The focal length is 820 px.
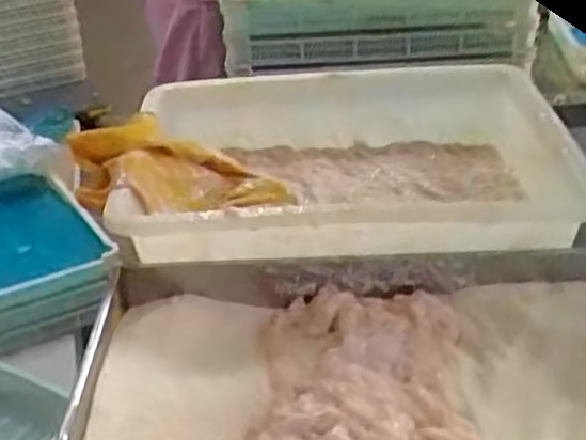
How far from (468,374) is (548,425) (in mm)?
78

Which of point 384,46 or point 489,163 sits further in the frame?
point 384,46

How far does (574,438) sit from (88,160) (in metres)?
0.578

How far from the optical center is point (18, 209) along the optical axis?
2182 millimetres

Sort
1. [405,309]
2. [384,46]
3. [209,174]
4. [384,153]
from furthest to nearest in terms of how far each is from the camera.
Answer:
[384,46], [384,153], [209,174], [405,309]

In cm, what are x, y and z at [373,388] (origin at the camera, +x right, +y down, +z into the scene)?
(6.8, 14.3, 70.3)

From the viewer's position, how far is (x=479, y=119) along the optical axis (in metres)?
1.132

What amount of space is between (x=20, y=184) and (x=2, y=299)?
0.445m

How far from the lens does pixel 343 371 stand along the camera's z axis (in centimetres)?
72.3

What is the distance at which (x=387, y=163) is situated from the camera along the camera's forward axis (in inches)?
41.01

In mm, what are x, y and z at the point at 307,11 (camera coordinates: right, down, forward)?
(25, -357, 1405)

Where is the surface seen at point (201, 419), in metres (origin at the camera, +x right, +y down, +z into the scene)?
(-0.078, 0.169, 0.693)

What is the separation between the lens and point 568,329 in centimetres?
76.1

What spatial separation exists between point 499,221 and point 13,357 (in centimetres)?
144.0

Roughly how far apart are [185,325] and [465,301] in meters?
0.278

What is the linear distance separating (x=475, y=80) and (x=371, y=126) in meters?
0.146

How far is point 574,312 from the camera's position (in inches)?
30.30

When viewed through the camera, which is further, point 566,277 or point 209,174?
point 209,174

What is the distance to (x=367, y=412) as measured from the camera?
0.676 meters

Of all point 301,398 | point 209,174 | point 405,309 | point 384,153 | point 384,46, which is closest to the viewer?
point 301,398

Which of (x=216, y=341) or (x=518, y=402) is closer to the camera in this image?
(x=518, y=402)

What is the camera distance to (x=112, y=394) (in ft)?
2.231

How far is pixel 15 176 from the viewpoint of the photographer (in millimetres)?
2255
